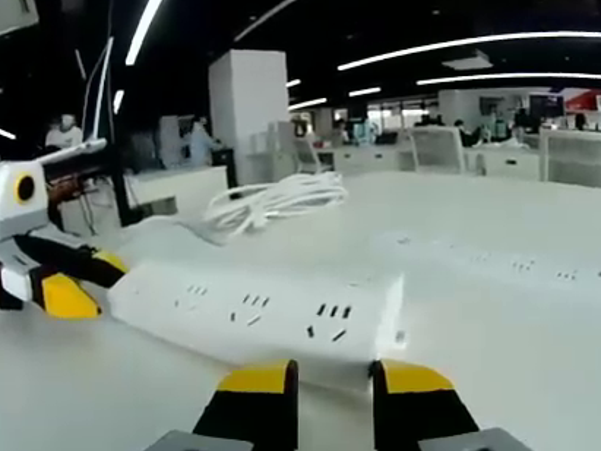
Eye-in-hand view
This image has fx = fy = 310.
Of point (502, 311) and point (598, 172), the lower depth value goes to point (502, 311).
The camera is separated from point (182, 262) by 323 millimeters.
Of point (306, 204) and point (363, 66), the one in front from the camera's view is point (306, 204).
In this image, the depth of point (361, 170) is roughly 2754 millimeters.
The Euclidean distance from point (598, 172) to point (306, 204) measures 1226 millimeters.
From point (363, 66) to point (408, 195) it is 4905 millimeters.
